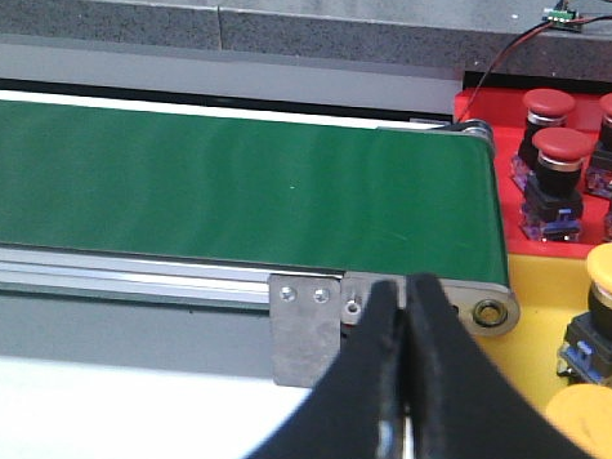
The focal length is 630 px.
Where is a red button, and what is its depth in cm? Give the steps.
Pixel: (559, 143)
Opposite edges: (534, 145), (593, 145)
Size in the image = 593 - 534 = 59 px
True size ≈ 3.6 cm
Depth = focal length × true size / size in the image = 630 × 3.6 / 59 = 38.4 cm
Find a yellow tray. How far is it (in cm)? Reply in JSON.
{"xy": [550, 285], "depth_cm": 37.5}
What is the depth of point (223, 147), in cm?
38.9
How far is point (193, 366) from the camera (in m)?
0.33
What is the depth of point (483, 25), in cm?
56.1
